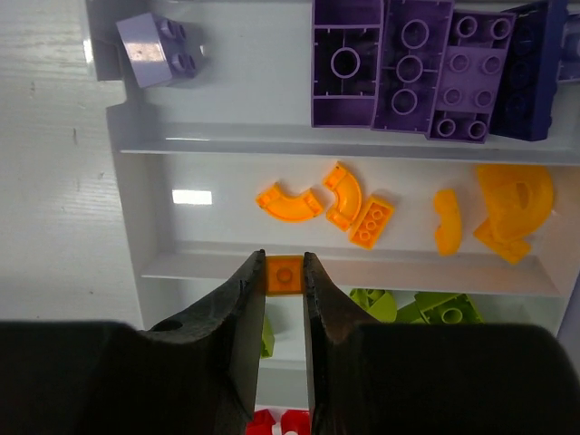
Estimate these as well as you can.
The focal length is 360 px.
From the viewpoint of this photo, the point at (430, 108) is 19 cm away.
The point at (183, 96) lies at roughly 21 cm from the camera.
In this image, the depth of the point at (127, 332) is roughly 3 cm.
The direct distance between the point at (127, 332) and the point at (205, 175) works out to 20 cm.
